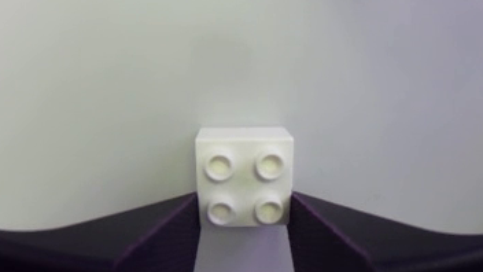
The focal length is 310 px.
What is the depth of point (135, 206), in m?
0.120
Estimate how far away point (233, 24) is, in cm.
11.2
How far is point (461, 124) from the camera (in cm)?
12.3
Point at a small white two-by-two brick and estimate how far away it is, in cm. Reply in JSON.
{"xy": [243, 154], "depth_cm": 10.2}
